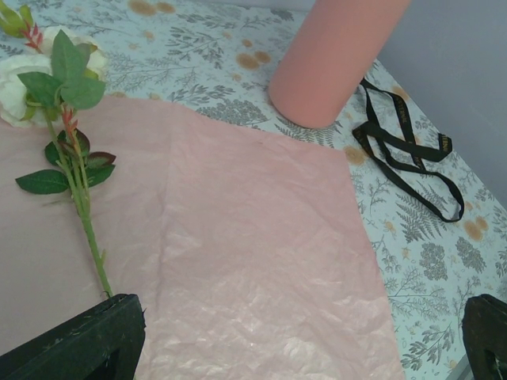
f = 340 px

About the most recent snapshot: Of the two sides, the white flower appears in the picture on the left.
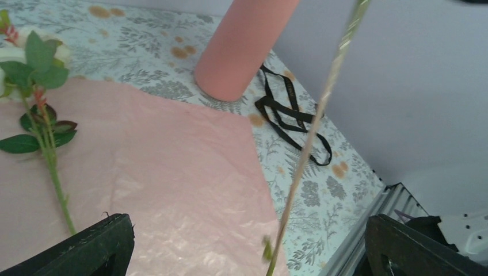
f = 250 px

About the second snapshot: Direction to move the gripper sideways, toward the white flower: left.
